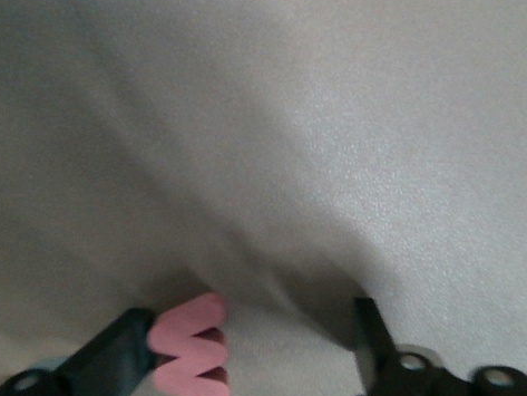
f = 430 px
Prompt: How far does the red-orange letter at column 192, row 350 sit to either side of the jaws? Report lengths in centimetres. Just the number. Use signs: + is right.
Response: -1.8

